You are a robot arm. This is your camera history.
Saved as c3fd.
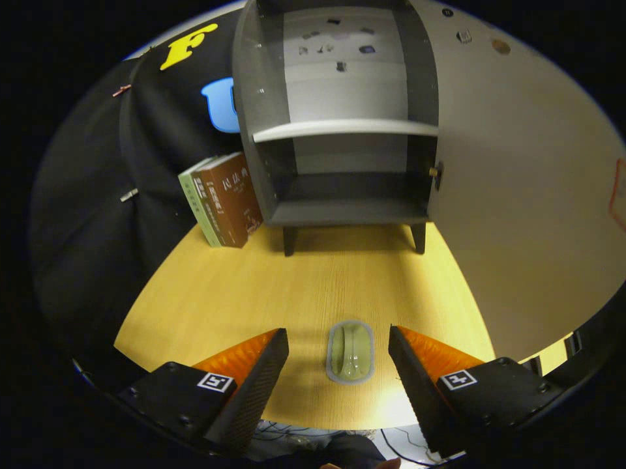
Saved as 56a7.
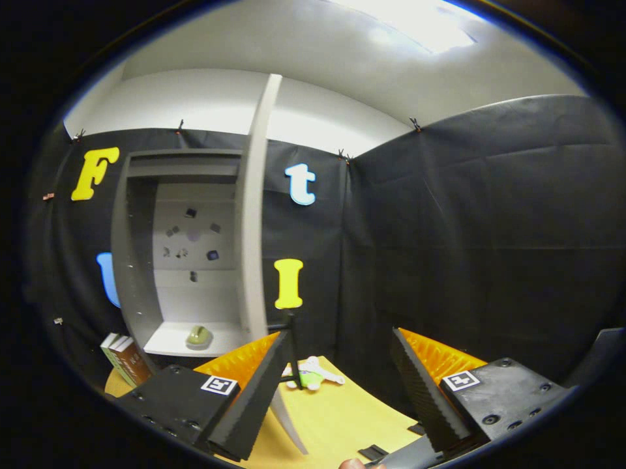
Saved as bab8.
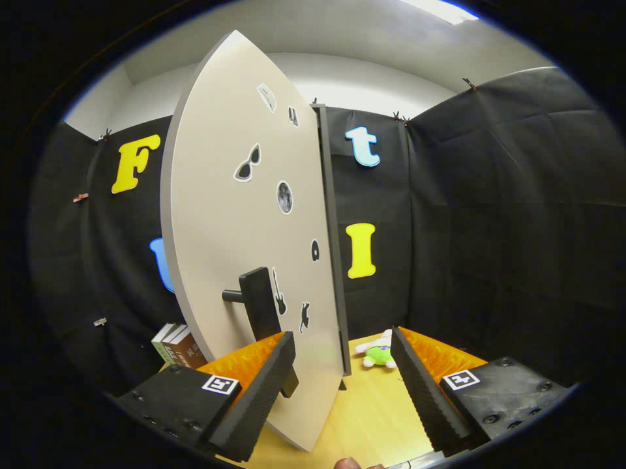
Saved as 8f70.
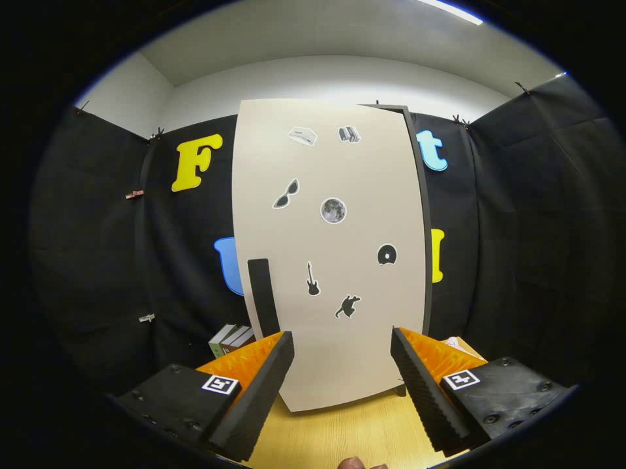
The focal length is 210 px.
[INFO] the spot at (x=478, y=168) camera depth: 0.90 m
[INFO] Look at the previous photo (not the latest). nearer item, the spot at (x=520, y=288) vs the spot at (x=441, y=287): the spot at (x=520, y=288)
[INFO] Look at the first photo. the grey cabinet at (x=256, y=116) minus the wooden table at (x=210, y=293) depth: -0.12 m
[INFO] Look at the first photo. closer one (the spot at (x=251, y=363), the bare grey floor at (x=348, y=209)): the spot at (x=251, y=363)
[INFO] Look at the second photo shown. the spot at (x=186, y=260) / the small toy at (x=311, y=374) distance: 0.70 m
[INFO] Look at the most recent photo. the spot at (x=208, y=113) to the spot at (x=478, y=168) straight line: 1.59 m
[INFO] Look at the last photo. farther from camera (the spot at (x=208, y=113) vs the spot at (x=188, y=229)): the spot at (x=208, y=113)
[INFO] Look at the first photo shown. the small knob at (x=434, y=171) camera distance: 0.32 m
